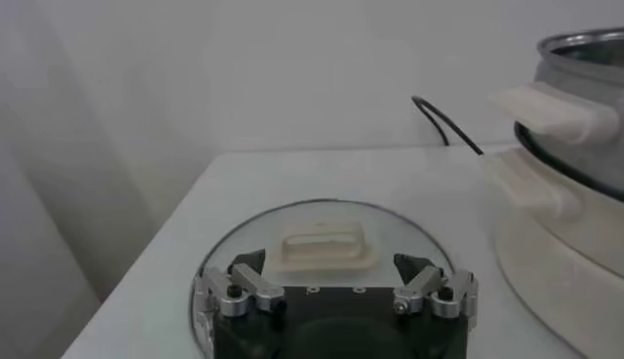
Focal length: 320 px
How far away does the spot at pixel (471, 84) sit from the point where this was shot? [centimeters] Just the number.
55.2
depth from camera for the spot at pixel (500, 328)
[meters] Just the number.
0.280
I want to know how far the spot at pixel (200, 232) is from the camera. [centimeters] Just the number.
42.9
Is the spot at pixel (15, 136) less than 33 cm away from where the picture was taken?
no
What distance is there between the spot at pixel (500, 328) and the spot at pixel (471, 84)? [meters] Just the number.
0.417
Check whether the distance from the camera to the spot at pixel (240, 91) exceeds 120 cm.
no
